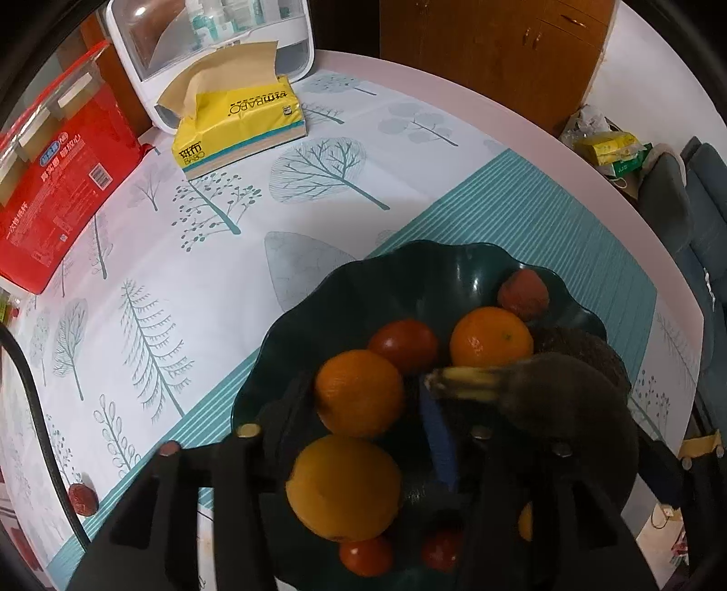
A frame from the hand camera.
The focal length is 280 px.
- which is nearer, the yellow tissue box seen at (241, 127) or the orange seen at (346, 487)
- the orange
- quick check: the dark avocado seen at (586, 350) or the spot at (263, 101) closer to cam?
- the dark avocado seen at (586, 350)
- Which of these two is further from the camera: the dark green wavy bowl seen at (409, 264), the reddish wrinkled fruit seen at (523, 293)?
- the dark green wavy bowl
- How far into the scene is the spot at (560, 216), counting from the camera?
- 198 mm
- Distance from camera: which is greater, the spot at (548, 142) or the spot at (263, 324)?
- the spot at (548, 142)
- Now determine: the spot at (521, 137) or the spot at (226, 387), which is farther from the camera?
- the spot at (521, 137)
